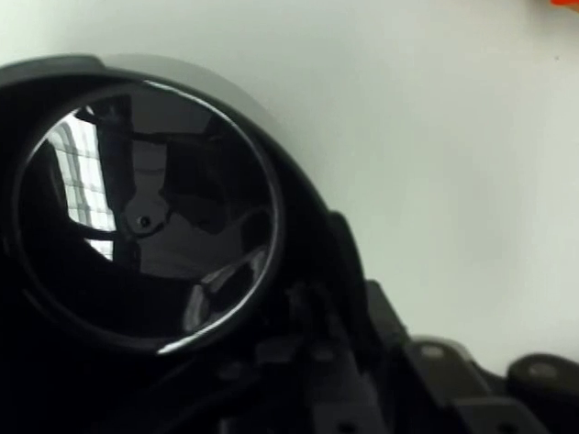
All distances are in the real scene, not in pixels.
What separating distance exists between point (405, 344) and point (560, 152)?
0.190 metres

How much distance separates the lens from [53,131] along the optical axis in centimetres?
19.3

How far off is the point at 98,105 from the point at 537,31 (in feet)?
0.588

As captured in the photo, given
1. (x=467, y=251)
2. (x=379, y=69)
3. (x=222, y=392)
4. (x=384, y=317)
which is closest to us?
(x=222, y=392)

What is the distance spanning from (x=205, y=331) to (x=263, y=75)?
0.347 ft

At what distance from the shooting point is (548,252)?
305 millimetres

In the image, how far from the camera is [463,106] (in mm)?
281

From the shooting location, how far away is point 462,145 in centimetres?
28.5

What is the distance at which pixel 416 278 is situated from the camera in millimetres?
295

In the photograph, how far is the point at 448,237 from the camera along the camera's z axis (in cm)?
29.3

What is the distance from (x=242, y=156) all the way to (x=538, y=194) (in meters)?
0.150

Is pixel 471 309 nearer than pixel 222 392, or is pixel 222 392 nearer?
pixel 222 392

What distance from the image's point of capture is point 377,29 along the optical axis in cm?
26.7

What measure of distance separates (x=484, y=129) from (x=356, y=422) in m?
0.208

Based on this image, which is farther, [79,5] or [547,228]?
[547,228]

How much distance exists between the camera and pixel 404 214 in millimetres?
287

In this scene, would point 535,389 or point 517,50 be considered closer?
point 535,389

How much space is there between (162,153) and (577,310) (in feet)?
0.683

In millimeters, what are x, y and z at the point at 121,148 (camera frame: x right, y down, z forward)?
(-51, -21, 199)

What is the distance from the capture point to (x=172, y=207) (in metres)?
0.206

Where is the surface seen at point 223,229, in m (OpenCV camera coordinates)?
(-0.021, 0.004, 0.210)

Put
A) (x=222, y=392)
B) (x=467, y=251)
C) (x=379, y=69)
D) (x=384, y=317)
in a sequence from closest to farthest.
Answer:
(x=222, y=392), (x=384, y=317), (x=379, y=69), (x=467, y=251)

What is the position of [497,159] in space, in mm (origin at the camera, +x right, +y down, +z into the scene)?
(84, -23, 290)
